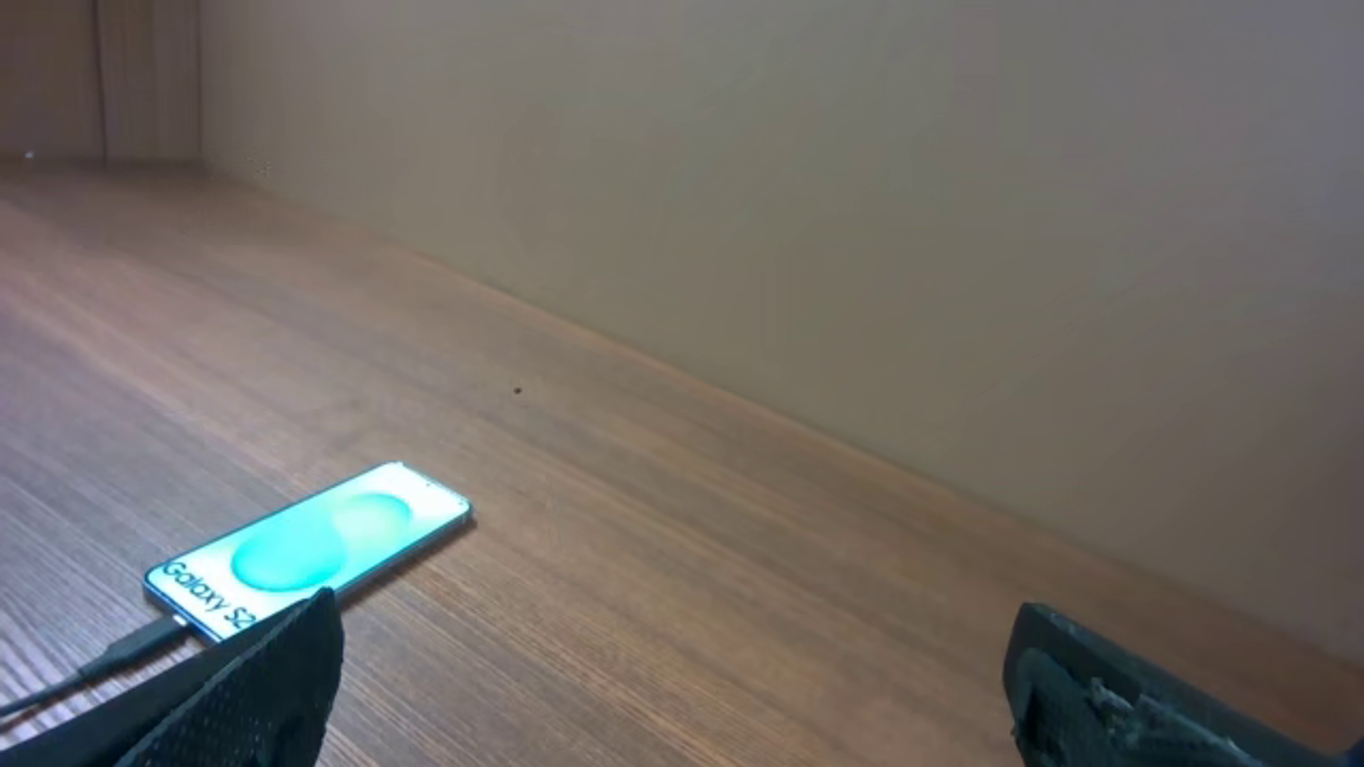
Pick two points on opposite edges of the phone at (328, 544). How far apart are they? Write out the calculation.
Actual size ≈ 14.2 cm
Edges: (180, 611), (450, 490)
Size in pixels = √((450 - 180)² + (611 - 490)²) = 296 px
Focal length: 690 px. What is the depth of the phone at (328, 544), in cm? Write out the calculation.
Depth = focal length × actual size / size in pixels = 690 × 14.2 / 296 = 33.1 cm
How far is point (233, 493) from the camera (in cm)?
37.2
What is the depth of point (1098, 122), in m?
0.490
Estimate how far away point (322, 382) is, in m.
0.498
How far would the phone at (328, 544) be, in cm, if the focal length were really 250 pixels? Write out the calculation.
Depth = focal length × actual size / size in pixels = 250 × 14.2 / 296 = 12.0 cm
